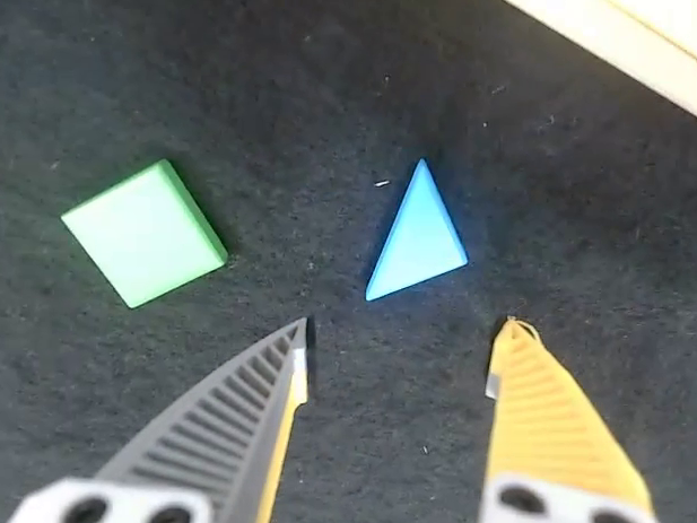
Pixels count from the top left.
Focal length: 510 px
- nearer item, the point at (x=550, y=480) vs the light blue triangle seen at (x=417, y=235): the point at (x=550, y=480)
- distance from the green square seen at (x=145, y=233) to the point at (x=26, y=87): 5 centimeters
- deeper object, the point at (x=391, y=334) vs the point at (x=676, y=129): the point at (x=391, y=334)
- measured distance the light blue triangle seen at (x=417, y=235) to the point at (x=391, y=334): 4 centimeters
